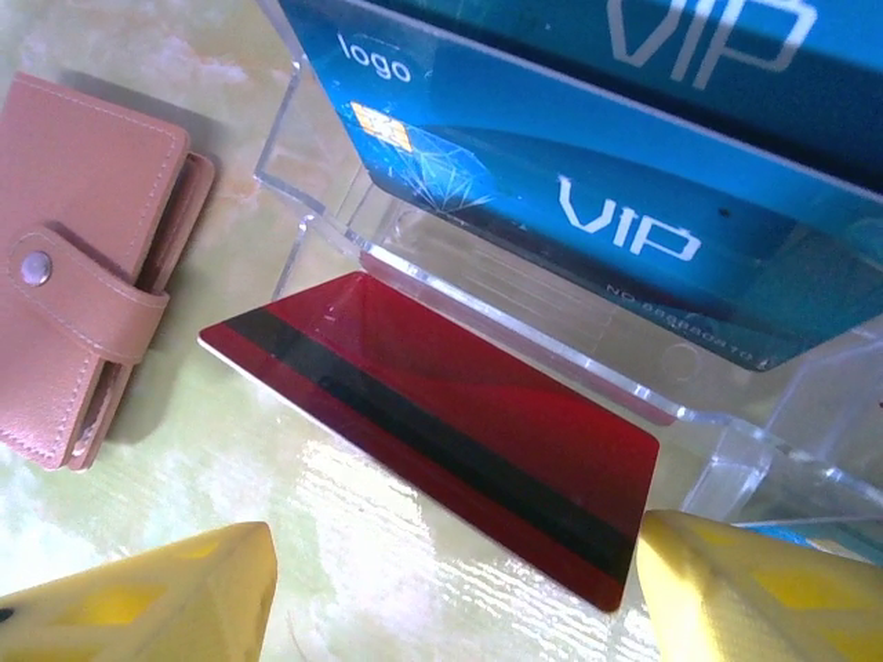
TCP to the small tan card holder located at x=105, y=186, side/vertical/depth components? Reply in plain English. Head 0.100 m left, 0.046 m up and 0.088 m forward.
